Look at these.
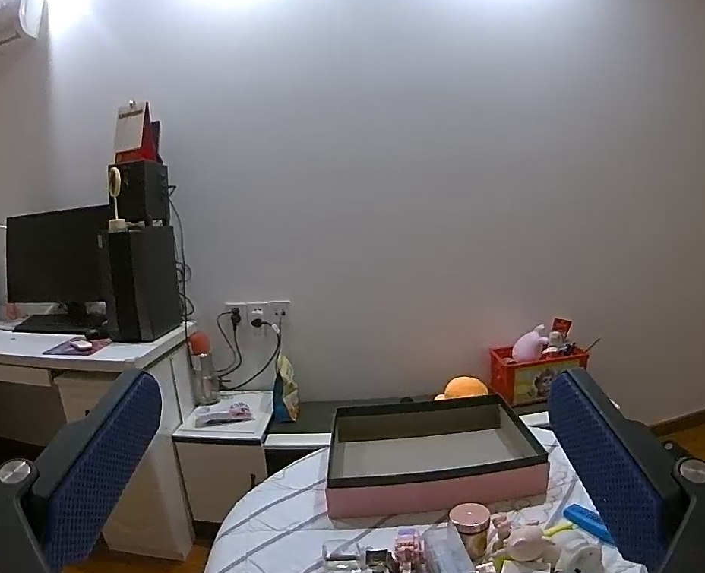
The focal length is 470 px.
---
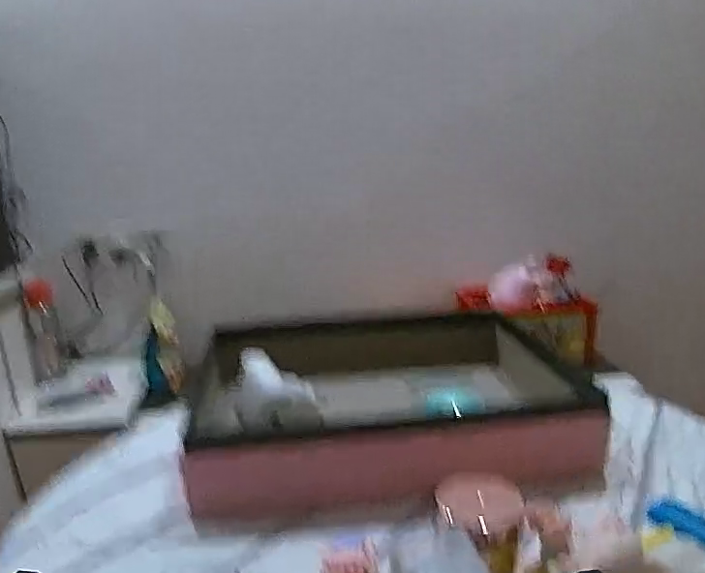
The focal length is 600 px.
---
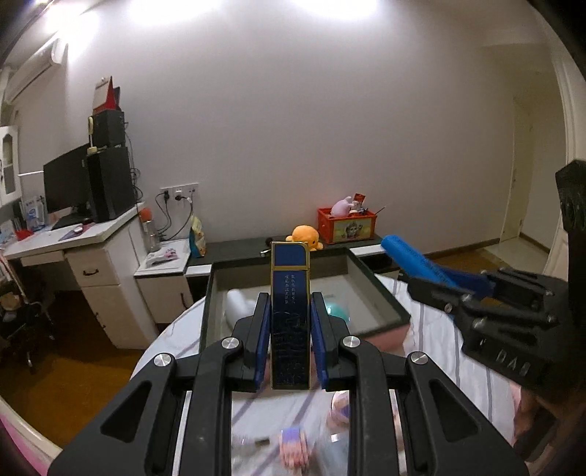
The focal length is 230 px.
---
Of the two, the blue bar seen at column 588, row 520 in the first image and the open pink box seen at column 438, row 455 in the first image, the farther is the open pink box.
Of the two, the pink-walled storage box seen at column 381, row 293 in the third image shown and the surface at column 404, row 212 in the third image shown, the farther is the surface at column 404, row 212 in the third image shown.
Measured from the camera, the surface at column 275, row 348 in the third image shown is 10 centimeters away.
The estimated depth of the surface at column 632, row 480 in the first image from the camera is 7 centimeters.
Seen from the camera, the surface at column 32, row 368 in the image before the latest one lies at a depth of 132 centimeters.
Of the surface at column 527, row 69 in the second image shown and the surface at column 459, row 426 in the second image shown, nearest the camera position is the surface at column 459, row 426 in the second image shown.
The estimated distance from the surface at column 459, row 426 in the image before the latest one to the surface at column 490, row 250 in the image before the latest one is 128 centimeters.
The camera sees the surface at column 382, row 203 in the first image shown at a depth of 166 centimeters.
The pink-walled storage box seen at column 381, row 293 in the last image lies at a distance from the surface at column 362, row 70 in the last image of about 148 centimeters.
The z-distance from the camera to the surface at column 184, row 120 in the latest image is 107 centimeters.
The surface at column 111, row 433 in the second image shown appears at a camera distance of 114 centimeters.
